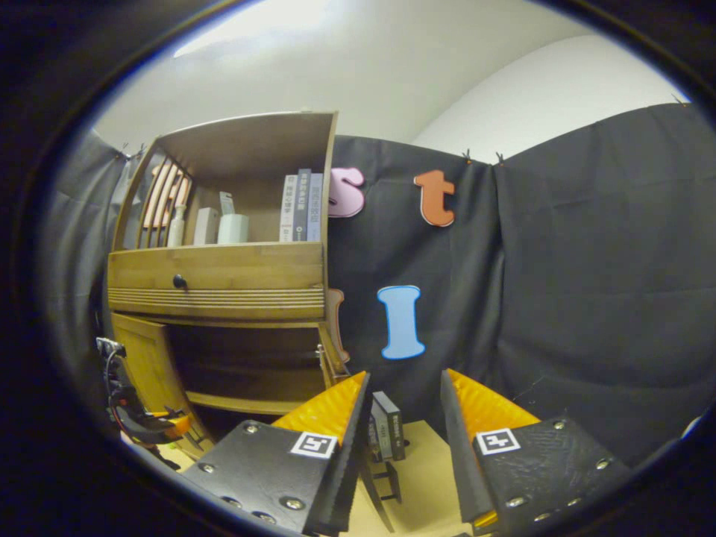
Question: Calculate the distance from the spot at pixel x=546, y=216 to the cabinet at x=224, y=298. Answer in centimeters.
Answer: Approximately 103 centimetres.

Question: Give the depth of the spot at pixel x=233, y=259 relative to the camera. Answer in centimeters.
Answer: Approximately 39 centimetres.

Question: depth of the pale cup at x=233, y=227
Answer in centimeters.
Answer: Approximately 55 centimetres.

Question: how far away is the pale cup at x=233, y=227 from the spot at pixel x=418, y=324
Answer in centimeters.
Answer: Approximately 67 centimetres.

